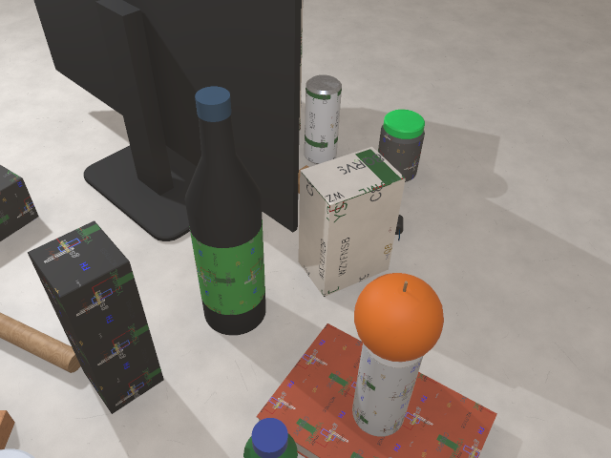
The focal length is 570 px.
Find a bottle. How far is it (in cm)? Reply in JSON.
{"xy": [225, 223], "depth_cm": 54.2}
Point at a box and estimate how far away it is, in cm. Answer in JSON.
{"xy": [347, 218], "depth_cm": 63.5}
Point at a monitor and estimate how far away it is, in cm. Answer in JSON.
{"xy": [165, 87], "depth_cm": 71.0}
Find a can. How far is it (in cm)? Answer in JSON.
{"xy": [322, 118], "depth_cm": 84.3}
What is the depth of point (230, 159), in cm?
52.2
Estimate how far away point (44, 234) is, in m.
0.783
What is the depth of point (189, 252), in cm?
76.5
